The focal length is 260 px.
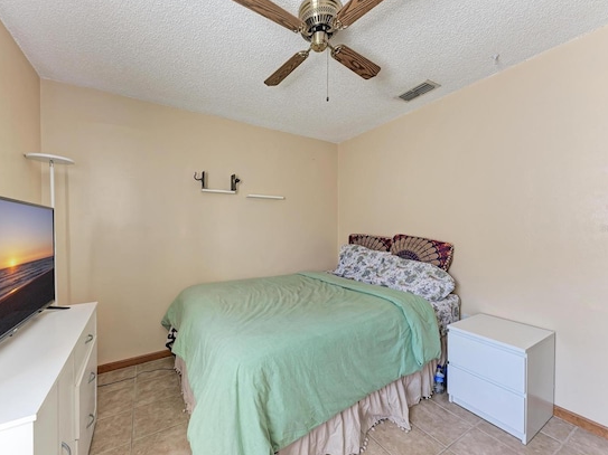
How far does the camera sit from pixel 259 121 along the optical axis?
2.96m

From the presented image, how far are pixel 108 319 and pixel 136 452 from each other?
3.98 feet

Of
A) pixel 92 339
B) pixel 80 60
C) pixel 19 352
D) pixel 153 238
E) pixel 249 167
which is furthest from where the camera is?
pixel 249 167

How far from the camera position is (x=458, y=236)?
2.49m

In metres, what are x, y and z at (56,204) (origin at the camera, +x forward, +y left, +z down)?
(1.98, 2.08, -0.20)

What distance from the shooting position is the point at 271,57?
185 cm

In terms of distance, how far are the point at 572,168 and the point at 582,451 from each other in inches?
67.7

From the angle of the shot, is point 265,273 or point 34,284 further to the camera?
point 265,273

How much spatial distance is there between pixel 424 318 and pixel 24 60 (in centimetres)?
344

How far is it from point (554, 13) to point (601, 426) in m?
2.51

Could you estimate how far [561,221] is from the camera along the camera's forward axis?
193 centimetres

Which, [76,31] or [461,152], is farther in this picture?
[461,152]

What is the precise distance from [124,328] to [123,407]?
2.37 feet

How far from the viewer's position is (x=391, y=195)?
3.08m

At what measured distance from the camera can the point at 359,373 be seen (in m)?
1.58

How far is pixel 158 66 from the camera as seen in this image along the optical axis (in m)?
1.88

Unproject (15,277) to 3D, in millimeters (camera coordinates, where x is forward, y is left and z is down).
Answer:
(1070, 1330, 232)

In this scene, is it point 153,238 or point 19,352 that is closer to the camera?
point 19,352

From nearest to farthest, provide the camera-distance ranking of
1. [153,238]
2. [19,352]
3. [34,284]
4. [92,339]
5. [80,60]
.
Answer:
[19,352], [34,284], [92,339], [80,60], [153,238]

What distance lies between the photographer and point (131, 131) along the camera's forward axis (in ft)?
7.54

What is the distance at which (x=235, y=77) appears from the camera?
2.07 metres

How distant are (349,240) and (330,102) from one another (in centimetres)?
176

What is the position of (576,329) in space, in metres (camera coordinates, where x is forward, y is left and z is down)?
(1.87, -1.77, 0.67)
